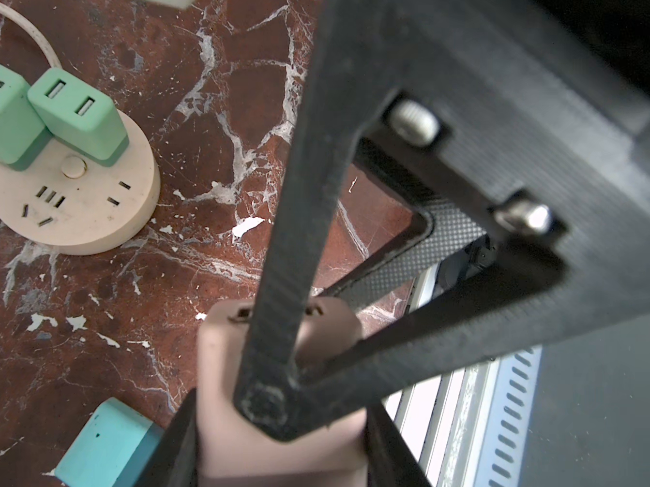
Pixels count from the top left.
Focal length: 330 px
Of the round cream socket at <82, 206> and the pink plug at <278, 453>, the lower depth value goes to the pink plug.
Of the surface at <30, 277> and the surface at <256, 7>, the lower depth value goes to the surface at <30, 277>.
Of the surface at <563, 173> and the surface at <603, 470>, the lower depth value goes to the surface at <563, 173>.
